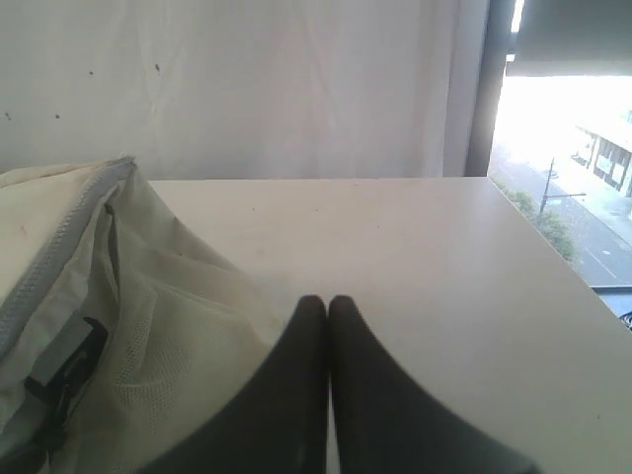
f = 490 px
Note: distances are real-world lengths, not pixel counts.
> I'm wondering how far the point at (323, 323) is from the point at (188, 130).
712mm
> distance camera the point at (188, 130)
766mm
> Out of the point at (510, 361) and the point at (492, 282), which one is the farther away?
the point at (492, 282)
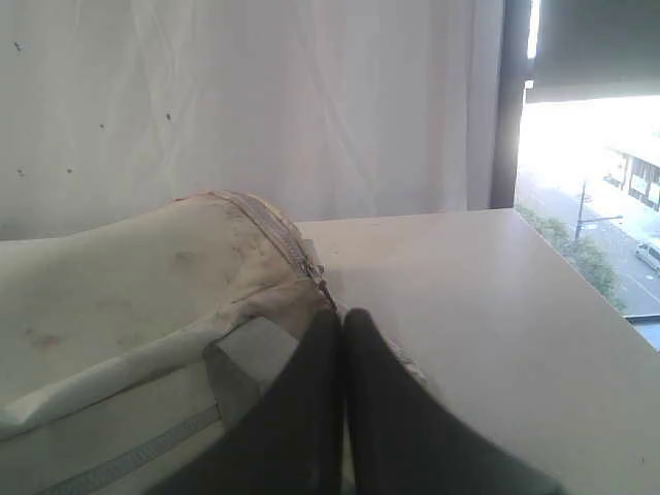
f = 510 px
> I'm wondering how far the point at (61, 410) is from the cream duffel bag at (124, 298).
76mm
> distance camera the zipper at (278, 232)
395mm
> Out of the point at (641, 278) and the cream duffel bag at (124, 298), which one is the farther away?
the point at (641, 278)
